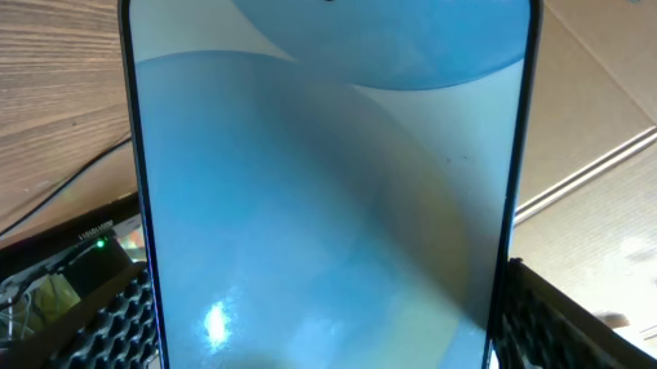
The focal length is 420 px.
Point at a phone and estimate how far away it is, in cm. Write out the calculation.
Location: (329, 72)
Opposite edges: (137, 163), (519, 163)
Size in the image = 519 - 137 = 382 px
Actual size ≈ 7.3 cm
Depth = focal length * actual size / size in the image = 420 * 7.3 / 382 = 8.0 cm
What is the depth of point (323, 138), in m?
0.079
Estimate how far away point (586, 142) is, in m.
0.750
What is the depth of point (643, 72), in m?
0.700
